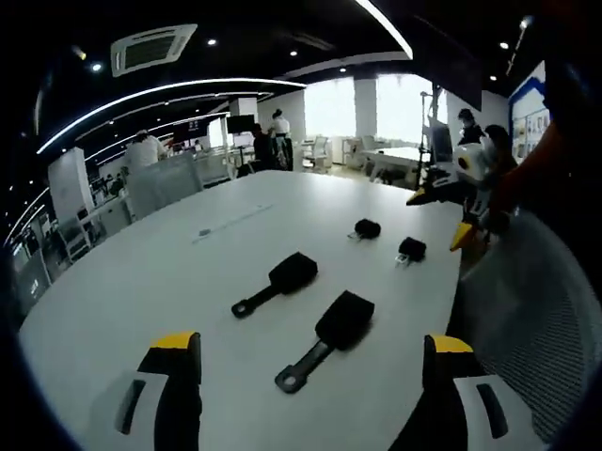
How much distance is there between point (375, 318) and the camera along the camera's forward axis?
0.875ft

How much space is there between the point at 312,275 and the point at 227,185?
0.816 m

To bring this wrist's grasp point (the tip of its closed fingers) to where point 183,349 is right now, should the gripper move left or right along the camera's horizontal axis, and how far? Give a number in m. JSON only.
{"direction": "left", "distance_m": 0.063}

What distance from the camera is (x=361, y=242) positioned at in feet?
1.451

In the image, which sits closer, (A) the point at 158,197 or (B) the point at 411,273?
(B) the point at 411,273

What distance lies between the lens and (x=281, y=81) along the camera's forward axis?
13.111 ft

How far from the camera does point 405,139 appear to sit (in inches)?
132.97

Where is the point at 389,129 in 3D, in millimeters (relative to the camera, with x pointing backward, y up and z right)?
(-3510, 2330, 1692)

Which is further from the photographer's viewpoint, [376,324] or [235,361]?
[376,324]

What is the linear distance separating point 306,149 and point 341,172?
3.314 ft

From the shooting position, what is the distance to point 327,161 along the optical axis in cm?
414.9

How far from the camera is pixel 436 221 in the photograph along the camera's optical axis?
541mm

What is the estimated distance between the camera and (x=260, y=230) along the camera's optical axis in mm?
505

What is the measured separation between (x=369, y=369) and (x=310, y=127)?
17.949ft

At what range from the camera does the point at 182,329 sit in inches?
9.43

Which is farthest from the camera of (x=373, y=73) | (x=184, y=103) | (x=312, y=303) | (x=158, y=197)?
(x=184, y=103)

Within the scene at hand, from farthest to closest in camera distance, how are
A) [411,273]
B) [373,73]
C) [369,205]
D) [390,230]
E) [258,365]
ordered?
[373,73] → [369,205] → [390,230] → [411,273] → [258,365]

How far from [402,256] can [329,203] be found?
33.3 centimetres

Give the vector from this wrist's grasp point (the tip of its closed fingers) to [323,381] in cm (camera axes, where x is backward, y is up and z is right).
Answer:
(-7.3, -10.8, 1.2)

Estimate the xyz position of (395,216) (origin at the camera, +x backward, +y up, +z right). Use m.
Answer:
(-0.566, 0.069, 0.261)

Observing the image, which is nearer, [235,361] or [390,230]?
[235,361]

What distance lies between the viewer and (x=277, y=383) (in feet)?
0.602

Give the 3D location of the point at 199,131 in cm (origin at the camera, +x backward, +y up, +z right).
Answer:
(-498.5, 347.1, -353.5)

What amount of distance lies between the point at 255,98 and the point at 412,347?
6696 millimetres

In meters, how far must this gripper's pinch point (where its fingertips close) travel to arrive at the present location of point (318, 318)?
0.167

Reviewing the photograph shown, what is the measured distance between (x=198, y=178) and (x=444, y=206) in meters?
1.264

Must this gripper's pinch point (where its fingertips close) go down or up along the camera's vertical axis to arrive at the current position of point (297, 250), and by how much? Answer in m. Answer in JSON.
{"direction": "up", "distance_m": 0.034}
